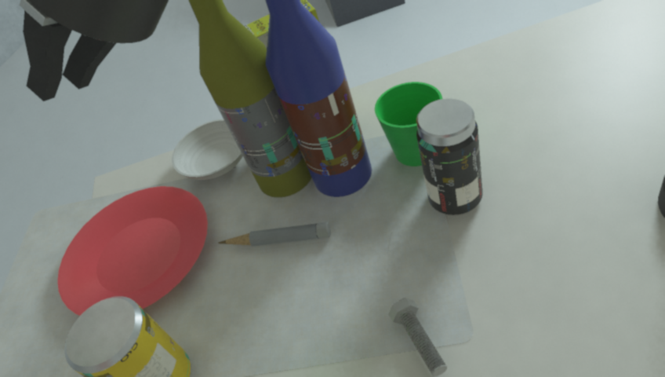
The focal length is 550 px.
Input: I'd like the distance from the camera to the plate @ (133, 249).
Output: In camera coordinates, the plate @ (133, 249) has a depth of 69.4cm.
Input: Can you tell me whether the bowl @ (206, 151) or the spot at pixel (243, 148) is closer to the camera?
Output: In the comparison between the bowl @ (206, 151) and the spot at pixel (243, 148), the closer to the camera is the spot at pixel (243, 148).
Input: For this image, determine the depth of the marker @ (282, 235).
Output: The marker @ (282, 235) appears at a camera distance of 63.2cm.
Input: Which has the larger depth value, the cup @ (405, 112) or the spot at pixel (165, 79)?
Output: Between the cup @ (405, 112) and the spot at pixel (165, 79), the one lying at greater depth is the spot at pixel (165, 79).
